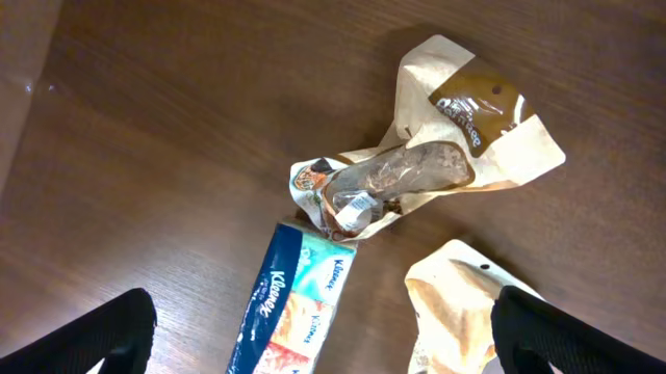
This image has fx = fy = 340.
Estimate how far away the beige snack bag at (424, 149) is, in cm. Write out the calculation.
Physical size: about 20.1 cm
Edges: (317, 224), (514, 87)
Size in the image = sqrt((514 - 317)^2 + (224 - 87)^2) = 240 px
Depth = focal length * physical size / size in the image = 340 * 20.1 / 240 = 28.5 cm
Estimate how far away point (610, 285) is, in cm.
31.1
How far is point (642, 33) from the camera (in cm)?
29.9
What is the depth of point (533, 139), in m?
0.274
